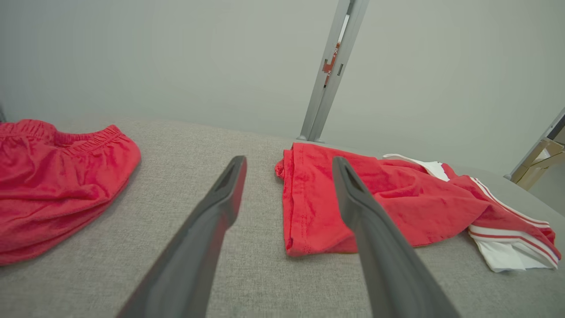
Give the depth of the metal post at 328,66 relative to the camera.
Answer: Close to 640 mm.
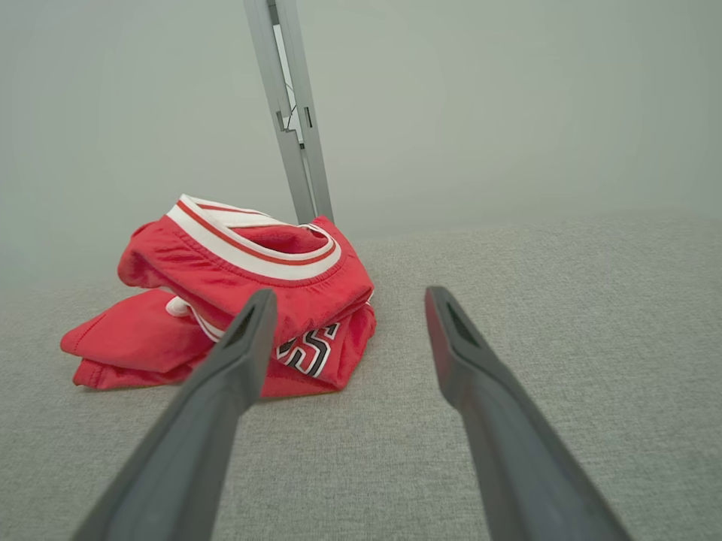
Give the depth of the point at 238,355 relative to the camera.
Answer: Close to 80 mm.
